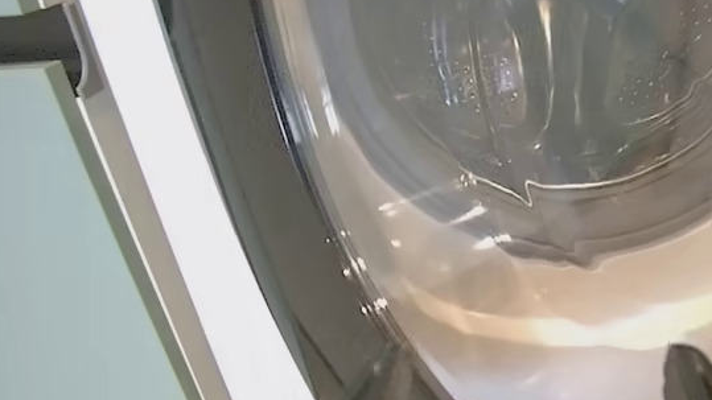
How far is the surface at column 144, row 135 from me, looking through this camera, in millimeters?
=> 478 millimeters.
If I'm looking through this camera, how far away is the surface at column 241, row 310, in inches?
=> 21.1 inches.
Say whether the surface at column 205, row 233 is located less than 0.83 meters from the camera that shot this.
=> Yep.
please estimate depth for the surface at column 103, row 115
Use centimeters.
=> 48.7 centimeters.
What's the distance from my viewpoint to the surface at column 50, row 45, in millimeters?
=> 469 millimeters.
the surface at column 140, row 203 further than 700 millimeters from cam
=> Nope.
